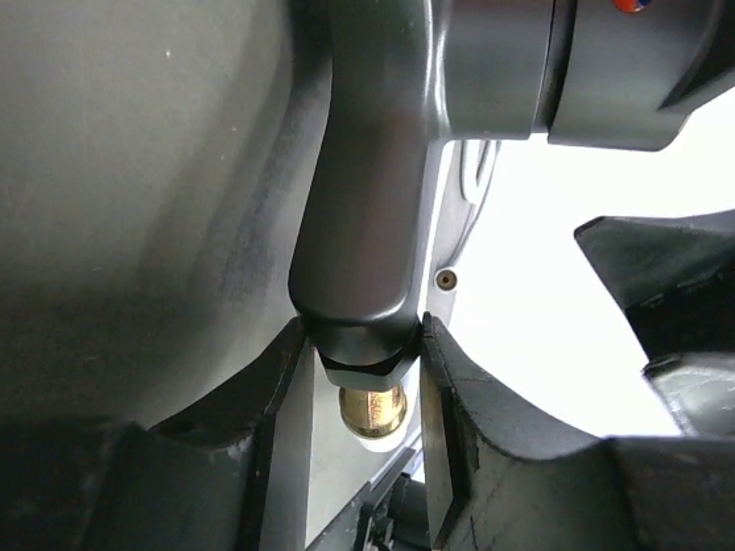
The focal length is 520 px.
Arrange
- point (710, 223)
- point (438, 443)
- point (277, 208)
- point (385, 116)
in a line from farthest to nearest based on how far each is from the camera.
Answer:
point (710, 223) > point (277, 208) > point (385, 116) > point (438, 443)

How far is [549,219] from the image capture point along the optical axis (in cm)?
74.2

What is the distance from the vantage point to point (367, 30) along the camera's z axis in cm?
12.3

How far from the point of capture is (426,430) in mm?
122

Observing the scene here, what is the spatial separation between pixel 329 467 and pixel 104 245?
21.7cm

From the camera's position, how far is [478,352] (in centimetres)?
75.2

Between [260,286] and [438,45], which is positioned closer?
[438,45]

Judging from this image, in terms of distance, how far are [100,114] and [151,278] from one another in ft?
0.117

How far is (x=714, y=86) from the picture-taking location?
11.8 cm

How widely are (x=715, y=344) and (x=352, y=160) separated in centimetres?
19.1

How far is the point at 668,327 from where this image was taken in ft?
0.775

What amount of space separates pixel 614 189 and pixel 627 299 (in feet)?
1.806

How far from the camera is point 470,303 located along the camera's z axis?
76.0 centimetres

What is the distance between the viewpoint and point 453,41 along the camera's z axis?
12.9 centimetres

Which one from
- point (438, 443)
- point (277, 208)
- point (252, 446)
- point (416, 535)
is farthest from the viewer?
point (416, 535)

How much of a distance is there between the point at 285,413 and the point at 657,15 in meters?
0.122

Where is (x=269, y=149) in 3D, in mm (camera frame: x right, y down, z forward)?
(-27, -35, 143)

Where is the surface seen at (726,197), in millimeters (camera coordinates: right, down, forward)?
(483, -106, 686)

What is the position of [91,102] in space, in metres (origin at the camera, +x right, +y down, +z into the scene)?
(-0.046, -0.029, 0.084)

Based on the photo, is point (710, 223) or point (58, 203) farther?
point (710, 223)

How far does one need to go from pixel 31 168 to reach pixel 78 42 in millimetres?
21

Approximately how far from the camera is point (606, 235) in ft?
0.679

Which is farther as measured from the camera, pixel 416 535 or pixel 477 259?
pixel 477 259
